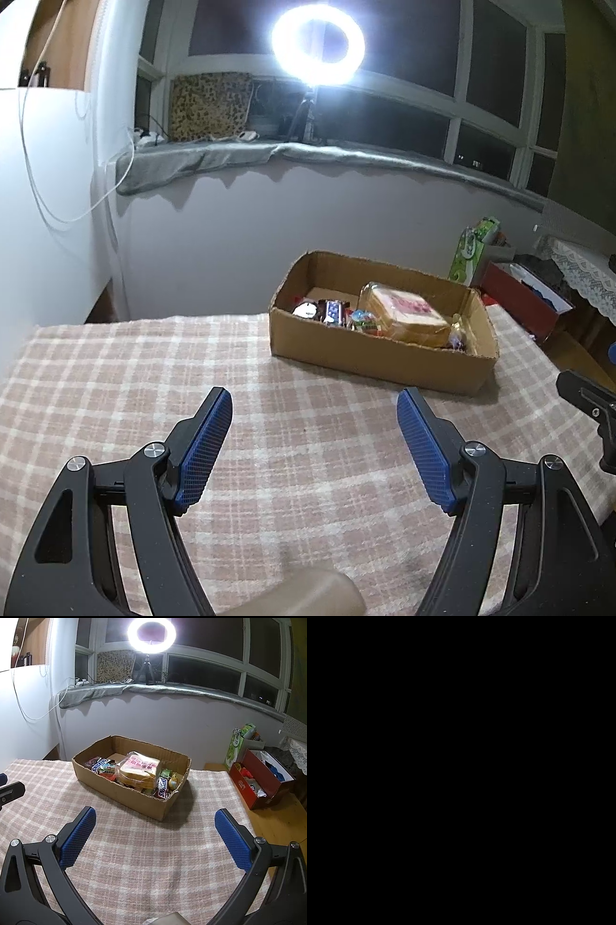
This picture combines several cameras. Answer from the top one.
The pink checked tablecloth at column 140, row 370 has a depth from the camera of 28.5cm.
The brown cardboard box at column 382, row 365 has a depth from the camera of 29.3cm.
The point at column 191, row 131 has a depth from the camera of 103.7cm.
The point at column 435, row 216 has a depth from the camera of 82.3cm.
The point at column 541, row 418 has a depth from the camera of 25.5cm.
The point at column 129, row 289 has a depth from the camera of 73.5cm.
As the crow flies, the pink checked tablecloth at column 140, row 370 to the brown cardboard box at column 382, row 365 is 26.6cm.
